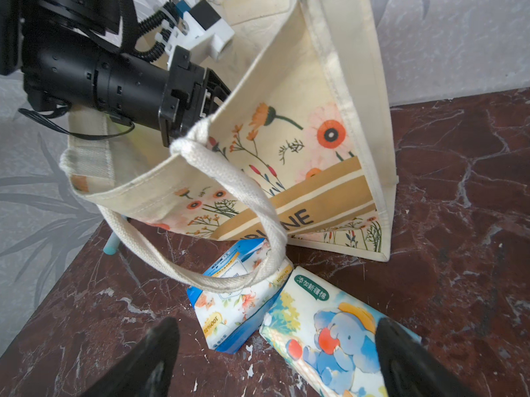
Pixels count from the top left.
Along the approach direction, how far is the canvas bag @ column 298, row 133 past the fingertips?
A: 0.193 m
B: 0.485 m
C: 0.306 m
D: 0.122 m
D

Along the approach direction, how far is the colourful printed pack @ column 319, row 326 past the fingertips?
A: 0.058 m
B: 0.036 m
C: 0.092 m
C

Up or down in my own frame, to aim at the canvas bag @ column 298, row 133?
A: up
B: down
A

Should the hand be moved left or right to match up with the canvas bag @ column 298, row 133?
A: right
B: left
A

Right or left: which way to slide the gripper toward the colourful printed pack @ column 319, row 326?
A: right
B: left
A

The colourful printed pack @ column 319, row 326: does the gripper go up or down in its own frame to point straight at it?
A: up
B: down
B

